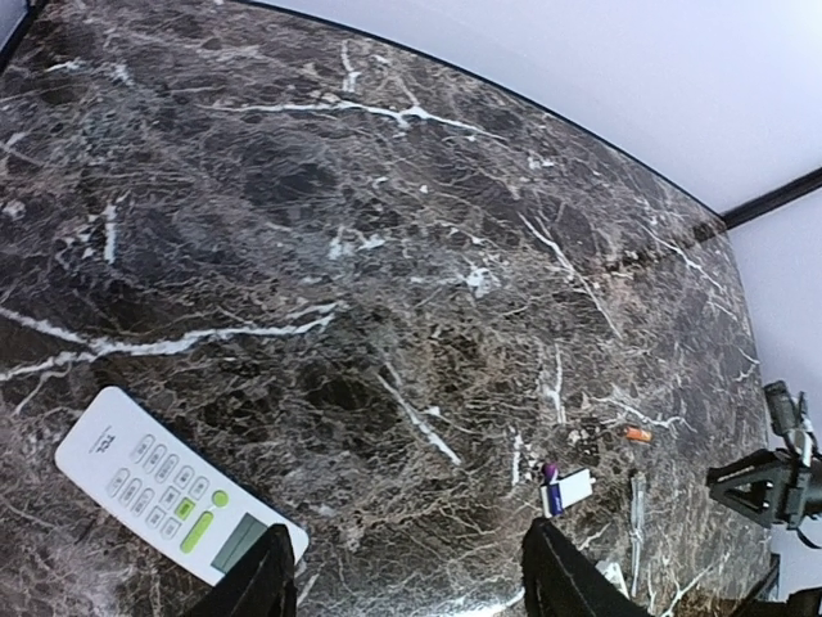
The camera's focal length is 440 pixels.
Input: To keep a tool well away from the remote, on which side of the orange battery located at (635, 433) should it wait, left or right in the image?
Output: right
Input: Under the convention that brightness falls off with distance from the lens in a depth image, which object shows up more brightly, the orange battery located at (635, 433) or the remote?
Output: the remote
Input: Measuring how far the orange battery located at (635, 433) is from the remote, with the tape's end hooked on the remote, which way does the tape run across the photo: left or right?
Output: right
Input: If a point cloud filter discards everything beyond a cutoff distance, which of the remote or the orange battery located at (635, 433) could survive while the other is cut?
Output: the remote
